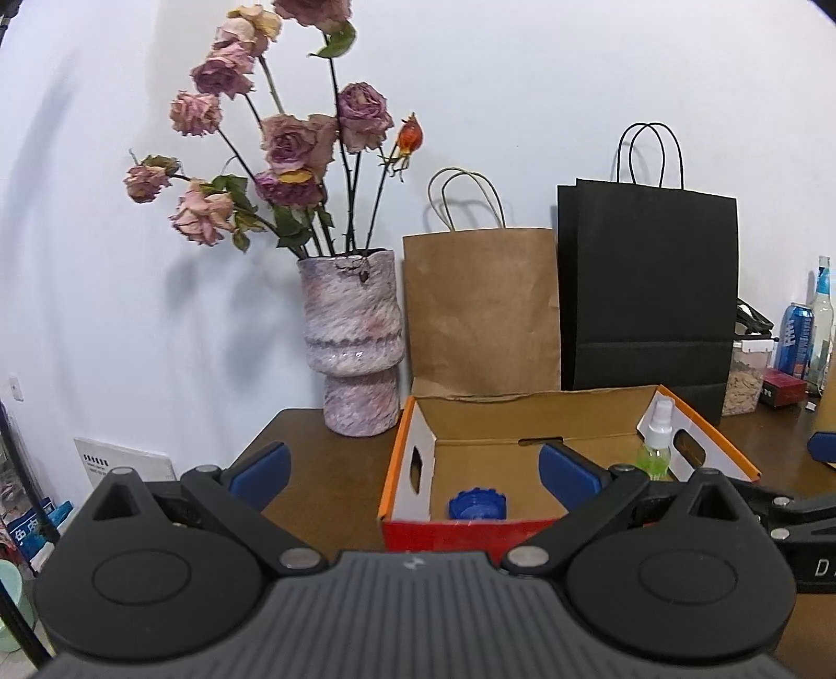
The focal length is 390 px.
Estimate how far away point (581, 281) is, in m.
0.439
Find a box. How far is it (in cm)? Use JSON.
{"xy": [451, 444], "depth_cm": 48.7}
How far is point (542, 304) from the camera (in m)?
0.490
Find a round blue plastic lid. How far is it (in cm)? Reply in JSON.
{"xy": [480, 503], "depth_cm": 34.1}
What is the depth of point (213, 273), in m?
0.607
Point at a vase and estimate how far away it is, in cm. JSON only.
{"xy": [355, 345], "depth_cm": 47.4}
